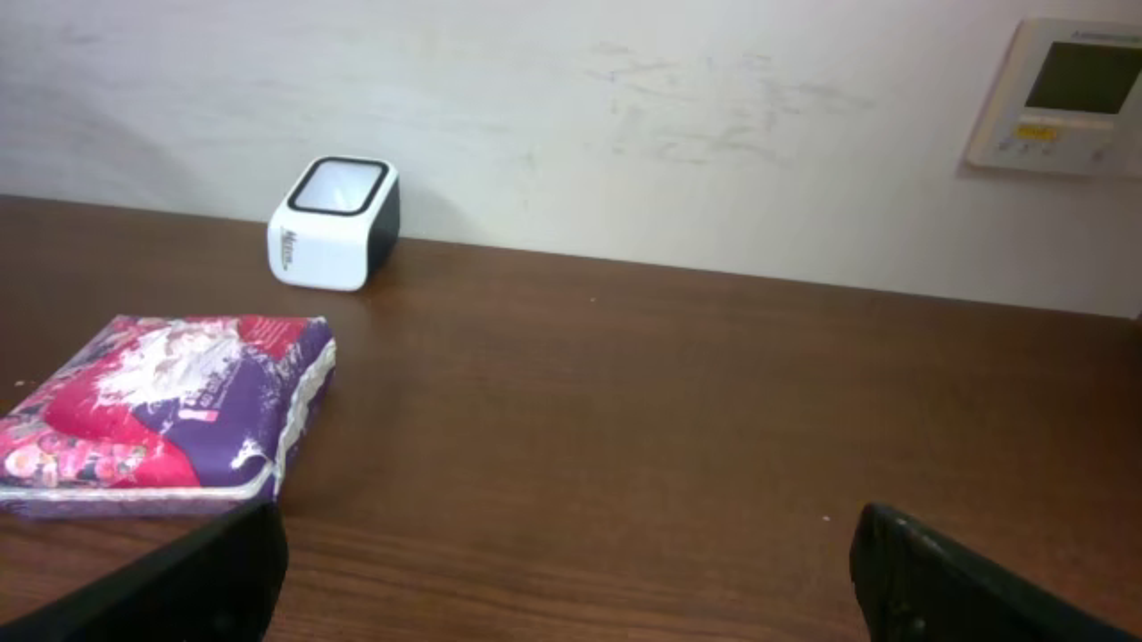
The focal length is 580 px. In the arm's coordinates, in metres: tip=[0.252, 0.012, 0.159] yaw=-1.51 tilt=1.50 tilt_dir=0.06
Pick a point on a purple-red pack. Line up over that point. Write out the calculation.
Purple-red pack: at (156, 430)
Going straight down, the gripper lands: below the image
Gap right in the image ≈ -0.188 m
Gap up in the image ≈ 0.145 m
Image right, in the arm's axes = (cos(yaw), sin(yaw)) = (cos(-1.51), sin(-1.51)) = (0.061, -0.998)
Image up, in the arm's axes = (-sin(yaw), cos(yaw)) = (0.998, 0.061)
Move = gap right × image right + gap up × image up = -0.188 × (0.061, -0.998) + 0.145 × (0.998, 0.061) = (0.133, 0.196) m
Goal = tip + move = (0.252, 0.012) + (0.133, 0.196) = (0.385, 0.208) m
Distance to move = √(0.133² + 0.196²) = 0.237 m
Already lined up (within 0.02 m)? 0.237 ≥ 0.02, so no
